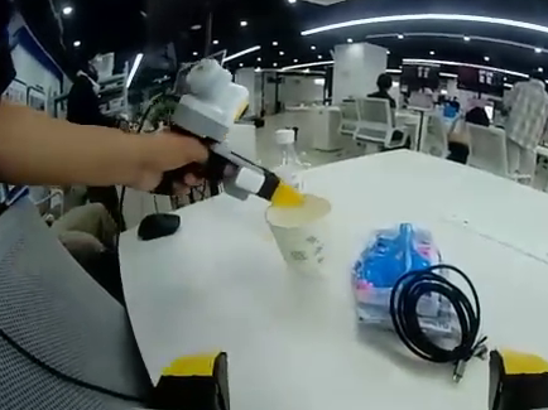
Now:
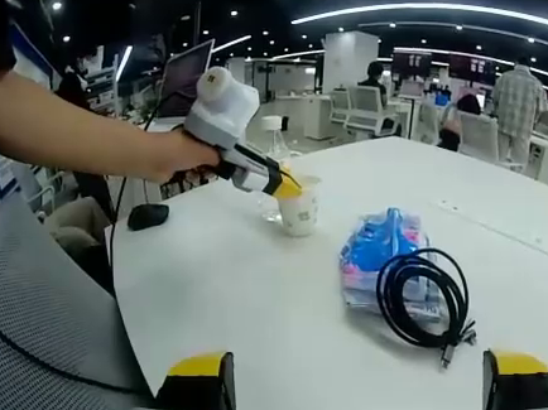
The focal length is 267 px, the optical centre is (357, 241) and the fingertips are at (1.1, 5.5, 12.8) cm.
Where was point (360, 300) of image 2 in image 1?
[373, 316]
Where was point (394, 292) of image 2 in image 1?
[408, 308]
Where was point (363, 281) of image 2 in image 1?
[376, 297]
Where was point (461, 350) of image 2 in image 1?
[473, 364]
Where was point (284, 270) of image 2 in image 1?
[297, 285]
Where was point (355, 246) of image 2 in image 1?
[368, 261]
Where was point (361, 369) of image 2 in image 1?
[374, 383]
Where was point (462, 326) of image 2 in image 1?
[474, 341]
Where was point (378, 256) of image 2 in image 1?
[391, 272]
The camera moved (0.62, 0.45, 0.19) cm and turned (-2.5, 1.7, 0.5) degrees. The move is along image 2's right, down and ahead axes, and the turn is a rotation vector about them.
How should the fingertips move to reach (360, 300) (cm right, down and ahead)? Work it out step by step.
Match in image 1: (373, 316)
Lens distortion: small
Corrected for the turn = (373, 316) rotated by (2.5, -1.7, -0.5) degrees = (366, 303)
Disparity in x = 366 - 360 = 6 px, too small to triangulate
Depth by eye ≈ 28.2 cm
Right of the camera ≈ 0.3 cm
Down from the camera ≈ 6.4 cm
From the fingertips = (right, down, depth) - fingertips = (0.3, 6.4, 28.2) - (1.1, 5.5, 12.8) = (-0.8, 0.9, 15.4) cm
Between the fingers? no
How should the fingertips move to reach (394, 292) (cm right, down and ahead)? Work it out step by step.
Match in image 1: (408, 308)
Lens distortion: small
Corrected for the turn = (408, 308) rotated by (2.5, -1.7, -0.5) degrees = (400, 295)
Disparity in x = 400 - 394 = 6 px, too small to triangulate
Depth by eye ≈ 25.5 cm
Right of the camera = (x - centre x) × depth / focal length = (394 - 357) × 25.5 / 267 = 3.5 cm
Down from the camera = (y - centre y) × depth / focal length = (292 - 241) × 25.5 / 267 = 4.9 cm
From the fingertips = (right, down, depth) - fingertips = (3.5, 4.9, 25.5) - (1.1, 5.5, 12.8) = (2.4, -0.6, 12.7) cm
Between the fingers? no
